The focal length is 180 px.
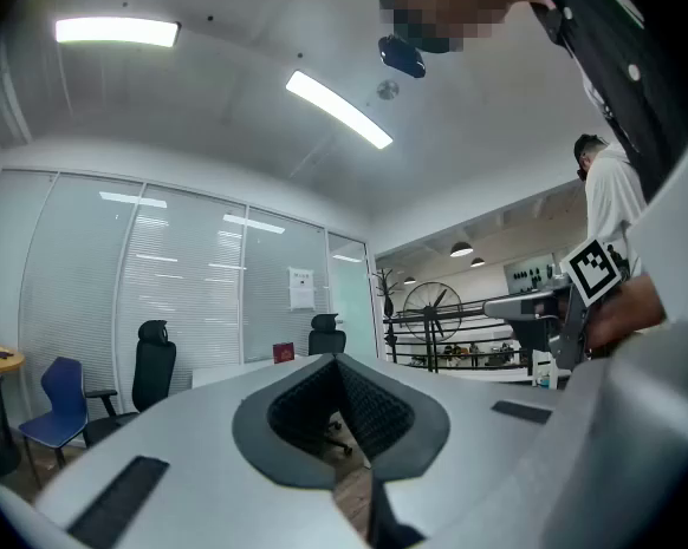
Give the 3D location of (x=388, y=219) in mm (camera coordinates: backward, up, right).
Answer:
(-3029, 981, 793)

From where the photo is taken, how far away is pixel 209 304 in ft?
4.21

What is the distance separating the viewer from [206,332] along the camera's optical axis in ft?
3.99

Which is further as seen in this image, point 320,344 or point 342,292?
point 342,292

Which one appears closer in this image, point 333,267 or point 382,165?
point 333,267

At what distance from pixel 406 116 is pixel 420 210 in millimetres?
1425

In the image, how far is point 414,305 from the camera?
2.35 metres

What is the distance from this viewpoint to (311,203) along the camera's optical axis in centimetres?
235.4

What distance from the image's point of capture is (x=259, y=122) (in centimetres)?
172.2

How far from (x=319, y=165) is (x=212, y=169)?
1.68m

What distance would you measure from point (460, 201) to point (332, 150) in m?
2.03

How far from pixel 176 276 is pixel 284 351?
3.551 ft

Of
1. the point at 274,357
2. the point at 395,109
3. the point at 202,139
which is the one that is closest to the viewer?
the point at 274,357

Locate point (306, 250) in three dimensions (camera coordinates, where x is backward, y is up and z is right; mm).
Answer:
(-2146, 292, -459)

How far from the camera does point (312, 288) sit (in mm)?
2077

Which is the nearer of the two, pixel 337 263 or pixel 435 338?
pixel 435 338

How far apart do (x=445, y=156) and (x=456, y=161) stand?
0.23 m

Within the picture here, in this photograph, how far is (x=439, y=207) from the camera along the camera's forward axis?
7.890 ft

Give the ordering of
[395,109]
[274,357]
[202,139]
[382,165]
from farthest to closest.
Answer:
1. [382,165]
2. [395,109]
3. [202,139]
4. [274,357]

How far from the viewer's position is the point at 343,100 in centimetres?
109.2

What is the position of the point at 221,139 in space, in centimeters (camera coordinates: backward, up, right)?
(-152.6, 161.4, -145.8)

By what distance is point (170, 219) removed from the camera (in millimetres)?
1129

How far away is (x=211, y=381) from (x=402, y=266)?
452.8 centimetres
